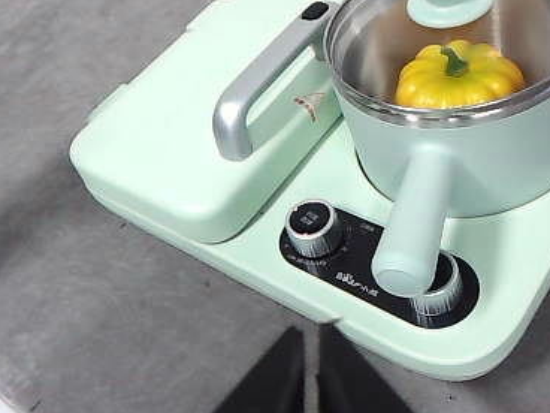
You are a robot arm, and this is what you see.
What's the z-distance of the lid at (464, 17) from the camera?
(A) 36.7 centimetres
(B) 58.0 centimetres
(A)
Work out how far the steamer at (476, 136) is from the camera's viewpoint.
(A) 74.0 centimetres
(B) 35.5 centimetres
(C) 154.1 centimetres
(B)
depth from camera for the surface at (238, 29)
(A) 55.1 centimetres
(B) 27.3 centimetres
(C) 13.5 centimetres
(A)
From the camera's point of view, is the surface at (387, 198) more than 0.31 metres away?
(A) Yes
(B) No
(A)
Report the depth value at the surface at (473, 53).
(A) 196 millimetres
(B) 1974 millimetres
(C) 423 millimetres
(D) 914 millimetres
(C)
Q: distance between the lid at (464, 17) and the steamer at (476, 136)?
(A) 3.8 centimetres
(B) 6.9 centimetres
(B)
